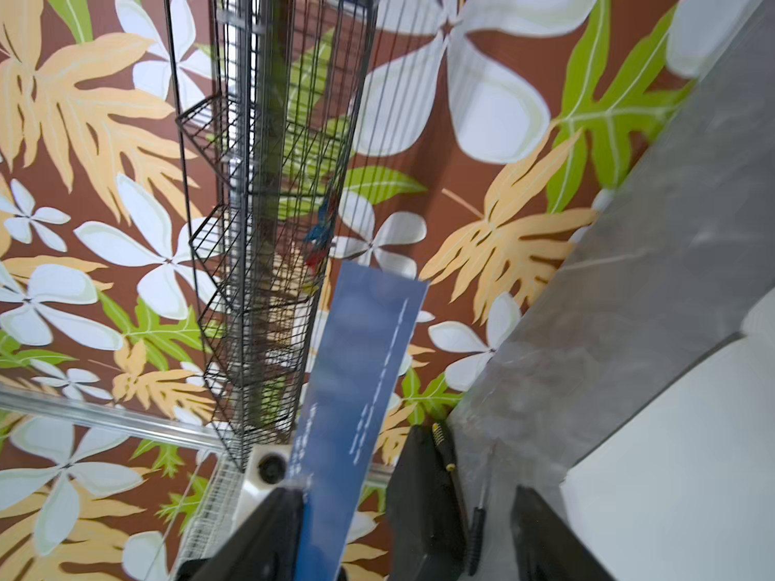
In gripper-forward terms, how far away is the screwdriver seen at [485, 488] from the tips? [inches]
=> 10.1
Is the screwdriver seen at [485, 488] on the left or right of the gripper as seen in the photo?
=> right
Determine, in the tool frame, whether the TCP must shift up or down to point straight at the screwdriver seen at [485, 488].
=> down
